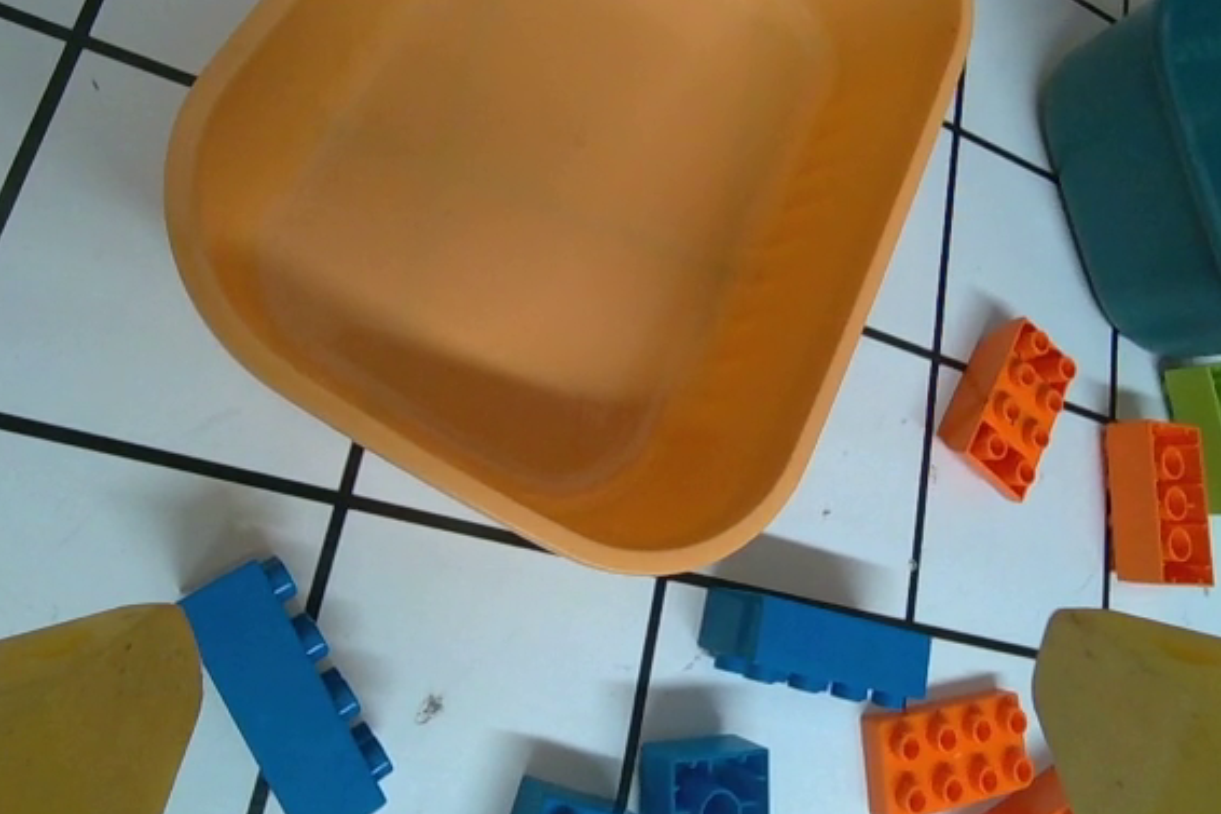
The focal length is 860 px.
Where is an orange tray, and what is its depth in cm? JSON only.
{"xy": [544, 175], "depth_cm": 27.0}
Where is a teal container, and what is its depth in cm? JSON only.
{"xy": [1172, 115], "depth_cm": 31.0}
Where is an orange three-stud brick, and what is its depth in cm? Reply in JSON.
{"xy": [945, 754], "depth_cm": 28.1}
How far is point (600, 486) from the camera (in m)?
0.257
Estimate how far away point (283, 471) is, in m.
0.225
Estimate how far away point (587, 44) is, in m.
0.285
